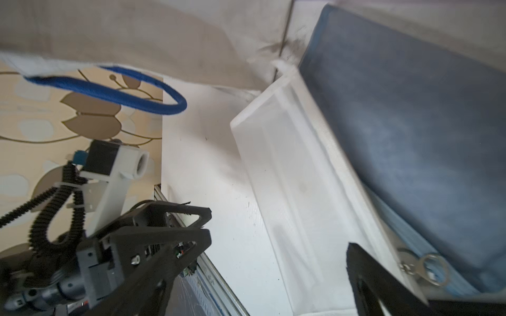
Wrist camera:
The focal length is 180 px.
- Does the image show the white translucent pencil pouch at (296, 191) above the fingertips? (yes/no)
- Yes.
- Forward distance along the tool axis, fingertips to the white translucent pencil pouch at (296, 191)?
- 121 millimetres forward.
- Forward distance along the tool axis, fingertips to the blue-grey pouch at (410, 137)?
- 73 millimetres forward.
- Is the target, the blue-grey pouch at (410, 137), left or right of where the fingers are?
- Right, I think.
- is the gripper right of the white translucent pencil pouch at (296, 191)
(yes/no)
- No
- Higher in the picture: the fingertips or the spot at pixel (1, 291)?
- In the picture, the fingertips appear higher than the spot at pixel (1, 291).
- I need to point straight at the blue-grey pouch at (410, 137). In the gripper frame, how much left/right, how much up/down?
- It's 123 millimetres right and 36 millimetres up in the gripper's frame.
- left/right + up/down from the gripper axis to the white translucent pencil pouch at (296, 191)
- You'd move 48 millimetres right and 52 millimetres down.
